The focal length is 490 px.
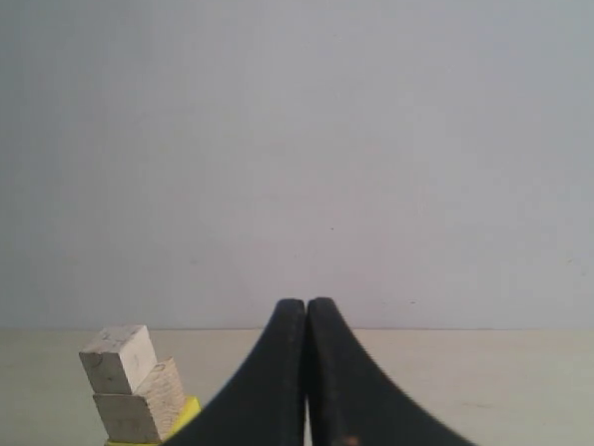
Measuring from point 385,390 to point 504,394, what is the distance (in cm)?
55.2

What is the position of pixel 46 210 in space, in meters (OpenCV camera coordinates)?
(-0.410, -0.022, 0.814)

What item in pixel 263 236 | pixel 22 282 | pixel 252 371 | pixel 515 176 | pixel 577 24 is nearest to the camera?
pixel 252 371

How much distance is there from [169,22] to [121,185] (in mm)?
259

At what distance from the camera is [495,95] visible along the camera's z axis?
54.3 centimetres

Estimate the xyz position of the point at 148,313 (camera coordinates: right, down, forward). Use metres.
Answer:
(-0.253, 0.154, 0.851)

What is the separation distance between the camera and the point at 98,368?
39.5 centimetres

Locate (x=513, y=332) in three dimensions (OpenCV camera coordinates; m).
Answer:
(0.280, 0.142, 0.649)

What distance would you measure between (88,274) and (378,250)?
1.650 ft

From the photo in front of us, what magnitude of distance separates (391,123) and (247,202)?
233mm

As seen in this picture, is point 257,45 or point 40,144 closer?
point 257,45

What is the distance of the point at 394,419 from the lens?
7.0 cm

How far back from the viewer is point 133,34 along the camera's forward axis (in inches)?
25.11

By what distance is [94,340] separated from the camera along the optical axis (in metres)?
0.407

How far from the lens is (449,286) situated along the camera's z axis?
65.9 cm

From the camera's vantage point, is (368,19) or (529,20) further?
(368,19)

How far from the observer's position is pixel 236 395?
7.7 cm

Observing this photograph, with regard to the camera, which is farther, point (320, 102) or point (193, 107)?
point (193, 107)

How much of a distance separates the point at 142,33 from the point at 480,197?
18.74 inches

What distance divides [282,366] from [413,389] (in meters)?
0.557

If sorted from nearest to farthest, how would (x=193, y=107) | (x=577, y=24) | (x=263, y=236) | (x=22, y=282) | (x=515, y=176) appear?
(x=577, y=24) → (x=515, y=176) → (x=193, y=107) → (x=263, y=236) → (x=22, y=282)

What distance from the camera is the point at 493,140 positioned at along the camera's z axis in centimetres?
56.3

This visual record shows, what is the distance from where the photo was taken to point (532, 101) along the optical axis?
21.03 inches
